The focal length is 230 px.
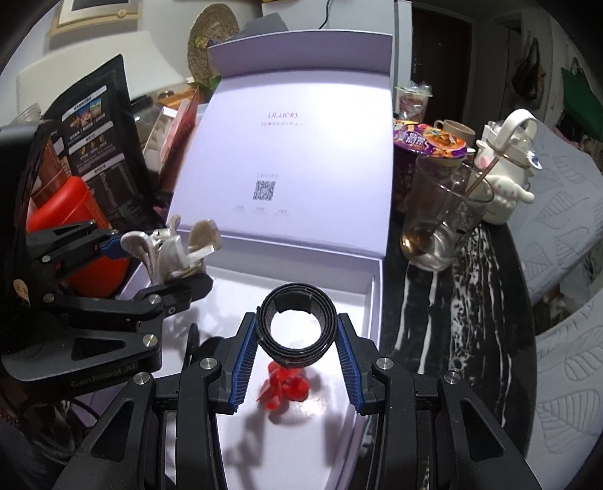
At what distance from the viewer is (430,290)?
21.9 cm

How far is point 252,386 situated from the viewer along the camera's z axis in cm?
17.0

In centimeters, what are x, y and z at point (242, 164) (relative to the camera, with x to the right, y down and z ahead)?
(-5.3, -9.1, 21.0)

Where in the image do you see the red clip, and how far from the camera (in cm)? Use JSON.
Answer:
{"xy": [286, 388], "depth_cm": 15.1}

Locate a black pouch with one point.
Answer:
(98, 151)

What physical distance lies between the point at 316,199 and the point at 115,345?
0.175m

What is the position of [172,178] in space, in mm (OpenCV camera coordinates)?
(-155, -98, 246)

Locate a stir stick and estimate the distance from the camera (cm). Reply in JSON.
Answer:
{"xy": [483, 176], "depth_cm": 16.8}

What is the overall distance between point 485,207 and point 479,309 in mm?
117

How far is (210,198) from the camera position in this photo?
0.213m

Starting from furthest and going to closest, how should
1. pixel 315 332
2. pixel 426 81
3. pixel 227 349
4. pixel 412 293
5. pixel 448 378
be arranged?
pixel 426 81 > pixel 412 293 > pixel 315 332 > pixel 227 349 > pixel 448 378

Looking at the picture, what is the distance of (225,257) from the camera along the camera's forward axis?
8.99 inches

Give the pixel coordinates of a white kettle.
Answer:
[505,166]

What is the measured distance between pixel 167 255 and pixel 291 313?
0.425ft

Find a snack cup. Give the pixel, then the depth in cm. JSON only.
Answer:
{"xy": [430, 143], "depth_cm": 23.0}

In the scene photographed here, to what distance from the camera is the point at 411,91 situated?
1.298 feet

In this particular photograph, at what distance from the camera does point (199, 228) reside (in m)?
0.114

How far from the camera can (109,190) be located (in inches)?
8.98

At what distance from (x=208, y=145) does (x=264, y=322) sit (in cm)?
21.0

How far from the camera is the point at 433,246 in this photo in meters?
0.214

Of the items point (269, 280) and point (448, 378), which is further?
point (269, 280)

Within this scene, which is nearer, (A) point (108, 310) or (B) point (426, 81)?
(A) point (108, 310)
